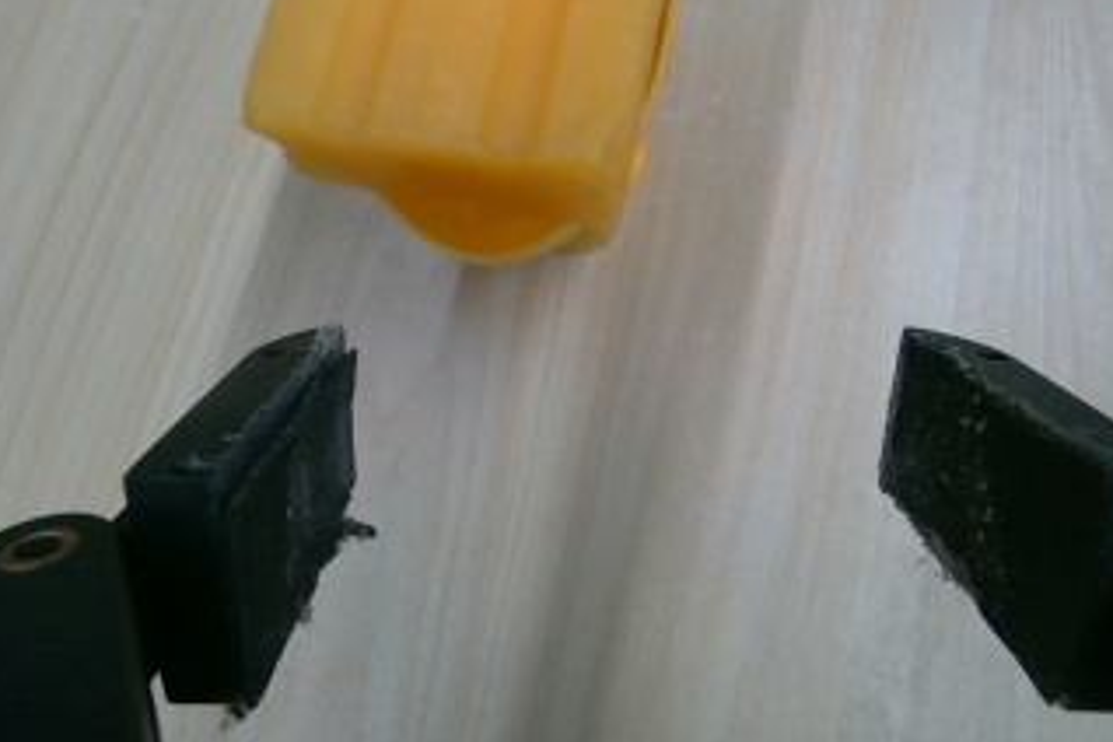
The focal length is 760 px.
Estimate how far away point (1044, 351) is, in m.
0.192
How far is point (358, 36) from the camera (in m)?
0.137
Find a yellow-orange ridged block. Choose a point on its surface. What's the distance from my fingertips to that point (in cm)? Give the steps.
Where the fingertips would meet: pixel (618, 376), depth ≈ 11.4 cm
Yellow-orange ridged block: pixel (463, 40), depth ≈ 13.4 cm
Forward = object depth - fingertip depth = 13.4 - 11.4 = 2.0 cm
Right of the fingertips ≈ -2.5 cm
Down from the fingertips ≈ -5.8 cm
Straight-line distance = sqrt(forward^2 + right^2 + down^2) = sqrt(2.0^2 + (-2.5)^2 + (-5.8)^2) = 6.6 cm
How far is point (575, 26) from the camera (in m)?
0.132
